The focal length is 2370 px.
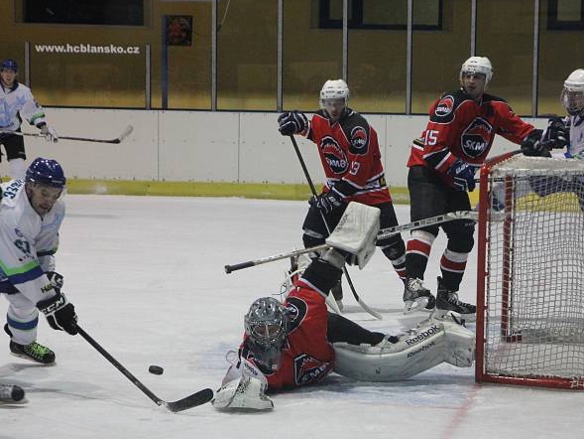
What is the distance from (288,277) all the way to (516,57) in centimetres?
1172

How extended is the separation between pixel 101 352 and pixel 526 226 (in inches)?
68.8

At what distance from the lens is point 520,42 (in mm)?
20270

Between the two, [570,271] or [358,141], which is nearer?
[570,271]

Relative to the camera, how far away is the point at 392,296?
11955 mm

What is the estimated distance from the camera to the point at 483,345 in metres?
8.40

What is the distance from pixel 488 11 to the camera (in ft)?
66.7

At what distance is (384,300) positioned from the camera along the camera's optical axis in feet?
38.5

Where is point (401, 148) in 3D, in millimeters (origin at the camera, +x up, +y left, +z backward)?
(595, -916, -19926)

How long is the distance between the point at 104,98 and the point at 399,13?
286 cm

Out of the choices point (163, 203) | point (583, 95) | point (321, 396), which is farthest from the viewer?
point (163, 203)

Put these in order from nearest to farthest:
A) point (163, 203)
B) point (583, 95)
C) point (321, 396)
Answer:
1. point (321, 396)
2. point (583, 95)
3. point (163, 203)

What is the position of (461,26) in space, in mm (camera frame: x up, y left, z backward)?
(1682, -1478, -20683)

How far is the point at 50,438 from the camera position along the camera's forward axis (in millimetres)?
7043

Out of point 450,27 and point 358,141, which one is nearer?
point 358,141

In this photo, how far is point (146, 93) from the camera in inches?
840

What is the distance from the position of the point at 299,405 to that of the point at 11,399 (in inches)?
37.2

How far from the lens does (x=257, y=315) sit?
763cm

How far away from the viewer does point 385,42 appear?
68.9ft

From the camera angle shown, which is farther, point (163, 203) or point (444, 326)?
point (163, 203)

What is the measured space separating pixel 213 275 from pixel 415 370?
184 inches

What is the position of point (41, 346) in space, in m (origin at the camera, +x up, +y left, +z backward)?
(-0.48, 0.95, -9.01)

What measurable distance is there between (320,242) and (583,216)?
2511 mm
